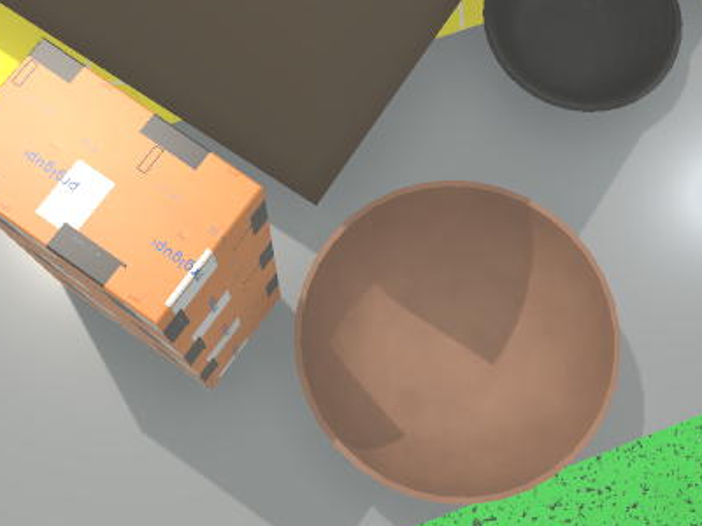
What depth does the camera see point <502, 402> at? around 19.5 inches
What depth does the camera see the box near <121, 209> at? around 13.3 inches
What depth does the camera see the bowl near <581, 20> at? around 21.8 inches
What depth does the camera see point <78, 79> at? around 13.7 inches
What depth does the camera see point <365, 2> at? around 14.7 inches
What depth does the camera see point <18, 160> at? around 13.4 inches
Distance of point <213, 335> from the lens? around 16.5 inches
